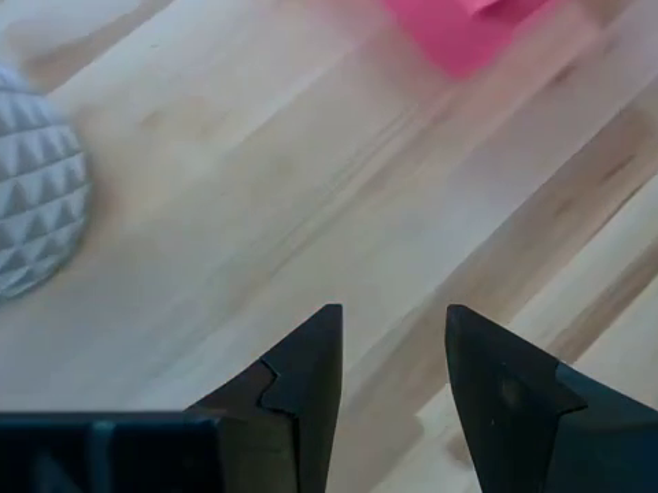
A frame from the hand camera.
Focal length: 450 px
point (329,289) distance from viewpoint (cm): 24.9
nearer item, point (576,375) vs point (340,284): point (576,375)
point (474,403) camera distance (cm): 8.5
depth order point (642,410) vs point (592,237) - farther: point (592,237)
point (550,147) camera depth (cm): 26.3
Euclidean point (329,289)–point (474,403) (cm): 16.7
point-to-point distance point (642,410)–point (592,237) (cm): 23.2
